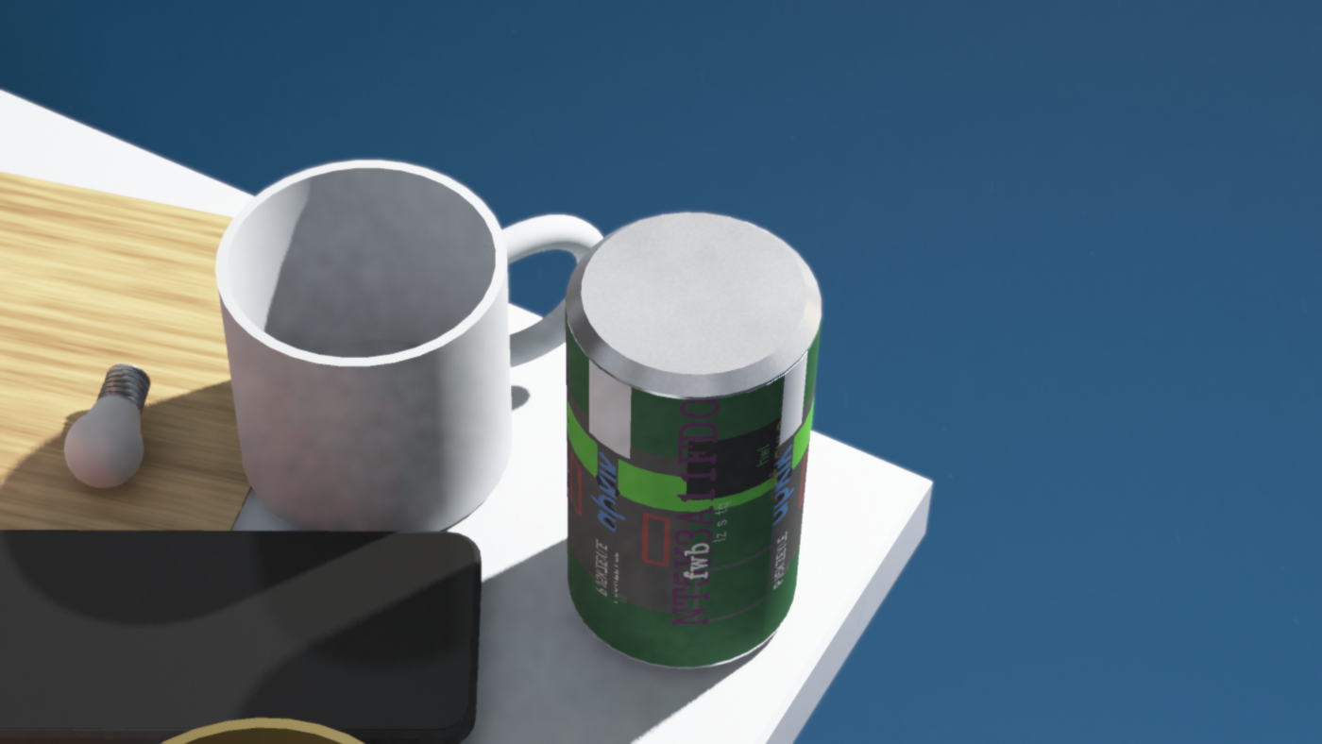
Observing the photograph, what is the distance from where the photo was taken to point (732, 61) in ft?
7.401

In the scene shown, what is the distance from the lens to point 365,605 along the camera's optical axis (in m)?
0.772

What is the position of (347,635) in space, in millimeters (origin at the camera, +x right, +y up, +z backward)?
(-88, -74, -765)

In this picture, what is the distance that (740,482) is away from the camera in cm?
71.1

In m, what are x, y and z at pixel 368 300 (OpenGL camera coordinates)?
(-0.089, 0.022, -0.835)

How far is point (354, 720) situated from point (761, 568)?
11.8cm

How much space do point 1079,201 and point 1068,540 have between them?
0.346m

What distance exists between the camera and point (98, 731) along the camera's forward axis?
0.742 metres

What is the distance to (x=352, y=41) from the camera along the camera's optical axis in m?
2.264

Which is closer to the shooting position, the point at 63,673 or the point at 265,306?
the point at 63,673

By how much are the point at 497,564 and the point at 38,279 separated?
0.187 meters

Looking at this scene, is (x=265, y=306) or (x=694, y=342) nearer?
(x=694, y=342)

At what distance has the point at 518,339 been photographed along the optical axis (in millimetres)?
823

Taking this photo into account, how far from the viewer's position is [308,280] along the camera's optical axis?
820mm

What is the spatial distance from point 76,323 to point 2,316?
0.078 ft

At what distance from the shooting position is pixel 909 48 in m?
2.272

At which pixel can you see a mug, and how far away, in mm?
[369,297], 834 mm

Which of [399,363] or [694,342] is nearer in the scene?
[694,342]
